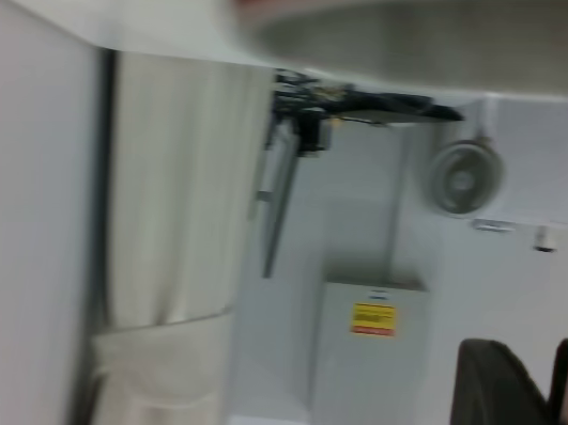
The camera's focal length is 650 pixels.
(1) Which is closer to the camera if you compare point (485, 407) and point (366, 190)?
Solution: point (485, 407)
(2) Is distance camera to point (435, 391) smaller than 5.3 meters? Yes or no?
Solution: yes
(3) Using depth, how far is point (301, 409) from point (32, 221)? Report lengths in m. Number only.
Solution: 2.52
